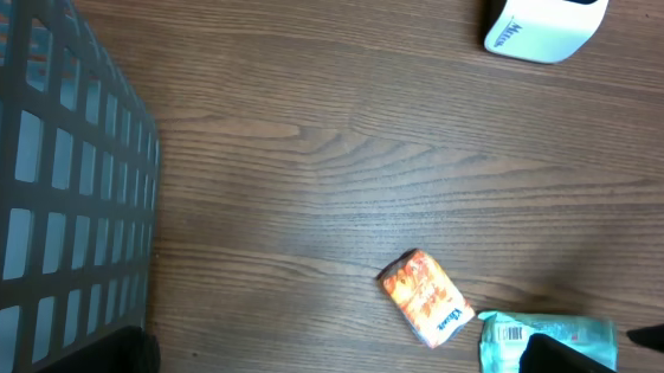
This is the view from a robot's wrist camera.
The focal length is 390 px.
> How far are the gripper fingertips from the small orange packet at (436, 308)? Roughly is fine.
About 26 cm.
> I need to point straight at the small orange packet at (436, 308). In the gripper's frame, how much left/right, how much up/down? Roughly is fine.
Right by 9 cm, down by 15 cm.
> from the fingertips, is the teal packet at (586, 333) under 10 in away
No.
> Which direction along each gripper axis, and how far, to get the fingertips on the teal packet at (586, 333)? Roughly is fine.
Right by 23 cm, down by 18 cm, forward by 19 cm.
